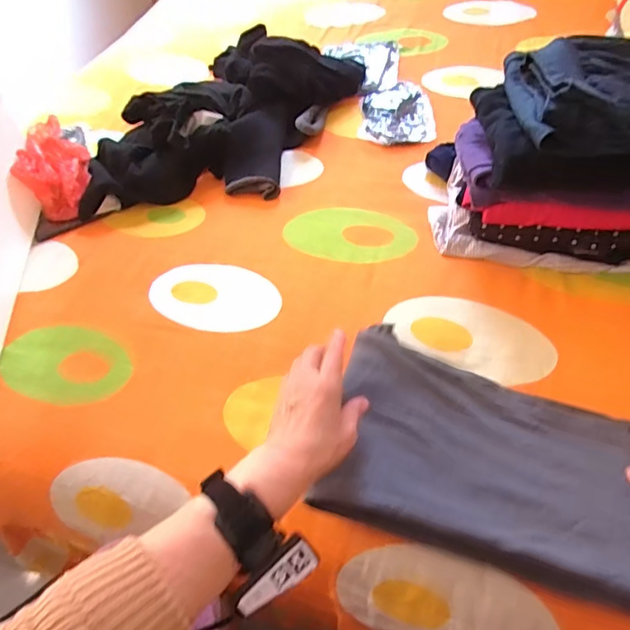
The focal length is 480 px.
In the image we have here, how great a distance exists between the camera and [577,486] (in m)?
0.43

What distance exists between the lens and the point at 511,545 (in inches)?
15.69

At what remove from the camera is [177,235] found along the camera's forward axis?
2.413ft

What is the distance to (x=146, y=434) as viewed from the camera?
0.54m

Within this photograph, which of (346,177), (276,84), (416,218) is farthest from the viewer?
(276,84)

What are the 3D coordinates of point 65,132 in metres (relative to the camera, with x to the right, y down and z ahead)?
(-0.472, -0.346, 0.901)

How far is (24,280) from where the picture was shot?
2.291ft

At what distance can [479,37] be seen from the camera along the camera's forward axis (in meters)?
1.02

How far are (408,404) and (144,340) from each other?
1.110ft

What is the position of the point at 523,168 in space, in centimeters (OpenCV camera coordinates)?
(22.3, -15.7, 51.0)

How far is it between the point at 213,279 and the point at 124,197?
0.823ft

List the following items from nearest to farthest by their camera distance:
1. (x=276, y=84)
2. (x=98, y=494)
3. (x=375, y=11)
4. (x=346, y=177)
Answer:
(x=98, y=494)
(x=346, y=177)
(x=276, y=84)
(x=375, y=11)

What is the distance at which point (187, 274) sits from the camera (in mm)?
667

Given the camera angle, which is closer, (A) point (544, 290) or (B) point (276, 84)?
(A) point (544, 290)

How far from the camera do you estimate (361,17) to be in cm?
114.7

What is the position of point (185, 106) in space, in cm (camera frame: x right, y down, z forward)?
(-22.4, -35.9, 82.0)

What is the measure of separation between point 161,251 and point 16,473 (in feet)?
1.11

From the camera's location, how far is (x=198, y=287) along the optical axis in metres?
0.65

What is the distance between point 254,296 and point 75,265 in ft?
1.01

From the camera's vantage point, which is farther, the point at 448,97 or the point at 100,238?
the point at 448,97

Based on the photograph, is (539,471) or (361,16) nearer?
(539,471)

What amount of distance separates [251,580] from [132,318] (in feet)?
1.28

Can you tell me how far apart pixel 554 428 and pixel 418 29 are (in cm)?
95.1
